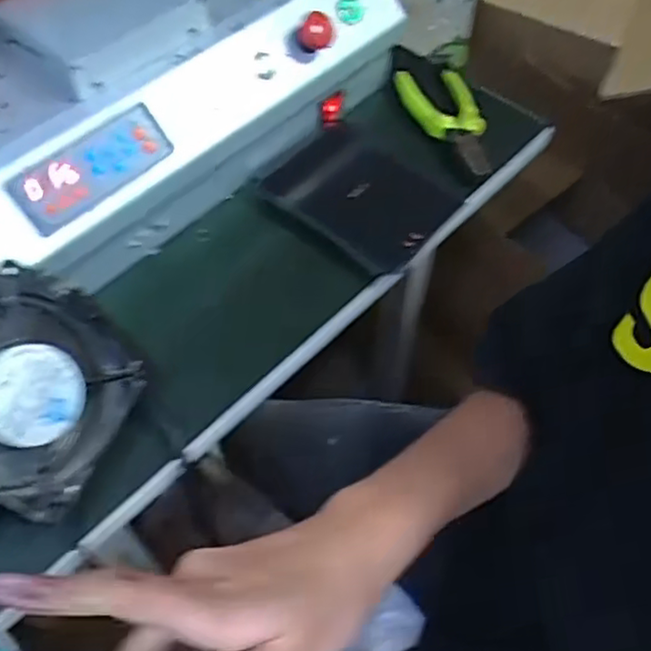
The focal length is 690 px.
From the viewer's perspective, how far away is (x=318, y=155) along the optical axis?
1.933ft

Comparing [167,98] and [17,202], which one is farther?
[167,98]

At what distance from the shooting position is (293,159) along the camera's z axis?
58.8cm

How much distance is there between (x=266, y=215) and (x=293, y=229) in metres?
0.028

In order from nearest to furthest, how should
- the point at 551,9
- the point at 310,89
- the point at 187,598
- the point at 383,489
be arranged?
the point at 187,598 → the point at 383,489 → the point at 310,89 → the point at 551,9

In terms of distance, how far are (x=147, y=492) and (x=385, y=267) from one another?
24.1 centimetres

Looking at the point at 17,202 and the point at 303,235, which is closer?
the point at 17,202

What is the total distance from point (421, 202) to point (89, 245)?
26.1 centimetres

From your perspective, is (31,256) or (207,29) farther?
(207,29)

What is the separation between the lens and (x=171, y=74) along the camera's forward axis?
1.622 feet

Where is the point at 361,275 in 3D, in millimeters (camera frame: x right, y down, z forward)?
(28, -39, 540)

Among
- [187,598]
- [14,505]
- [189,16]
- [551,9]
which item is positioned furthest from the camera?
[551,9]

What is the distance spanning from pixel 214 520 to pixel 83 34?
72.3 centimetres

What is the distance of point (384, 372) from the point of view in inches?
34.77

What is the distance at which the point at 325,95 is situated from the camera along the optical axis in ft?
1.893

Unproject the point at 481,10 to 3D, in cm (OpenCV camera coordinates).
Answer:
(22.4, -45.2, 98.5)

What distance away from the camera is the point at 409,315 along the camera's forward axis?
85.2cm

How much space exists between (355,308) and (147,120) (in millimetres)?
203

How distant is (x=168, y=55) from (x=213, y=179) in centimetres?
9.6

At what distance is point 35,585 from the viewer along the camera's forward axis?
226mm

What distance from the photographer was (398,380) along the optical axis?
2.935 ft

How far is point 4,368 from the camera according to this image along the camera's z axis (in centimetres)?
39.7

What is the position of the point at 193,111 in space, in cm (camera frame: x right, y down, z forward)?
(-9.9, -16.1, 51.4)
